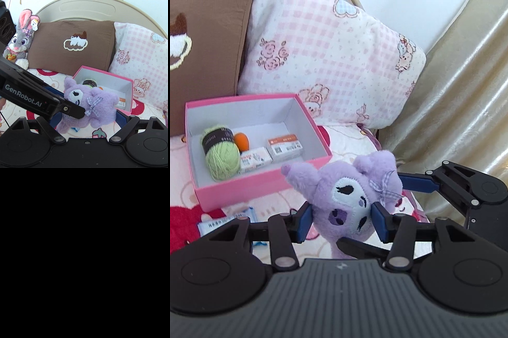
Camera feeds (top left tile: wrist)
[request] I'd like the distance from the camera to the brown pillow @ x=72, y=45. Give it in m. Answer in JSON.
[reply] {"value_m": 0.508}
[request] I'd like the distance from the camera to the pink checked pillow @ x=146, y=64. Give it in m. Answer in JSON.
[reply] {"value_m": 0.392}
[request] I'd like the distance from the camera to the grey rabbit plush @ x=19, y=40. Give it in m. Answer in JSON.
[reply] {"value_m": 0.523}
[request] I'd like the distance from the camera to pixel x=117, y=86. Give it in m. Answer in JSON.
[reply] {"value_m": 0.522}
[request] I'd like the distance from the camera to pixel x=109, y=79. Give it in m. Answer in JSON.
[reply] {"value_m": 0.513}
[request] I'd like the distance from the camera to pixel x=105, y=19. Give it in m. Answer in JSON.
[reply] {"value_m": 0.451}
